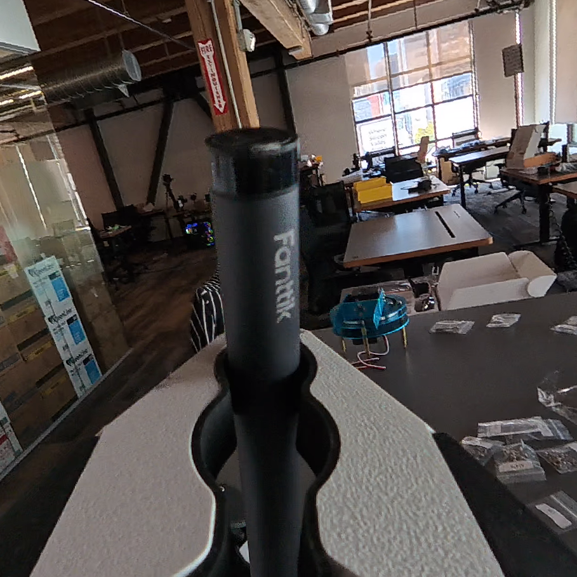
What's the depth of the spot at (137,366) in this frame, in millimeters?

I'd say 4244 mm.

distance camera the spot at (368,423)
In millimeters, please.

Close to 95 mm.

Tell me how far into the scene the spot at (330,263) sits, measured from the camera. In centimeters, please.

It's 369.4 cm away.

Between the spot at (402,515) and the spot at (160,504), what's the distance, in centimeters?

Roughly 3.8 cm in a straight line.

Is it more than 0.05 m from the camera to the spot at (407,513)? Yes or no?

Yes

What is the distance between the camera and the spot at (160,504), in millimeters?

Roughly 75 mm.

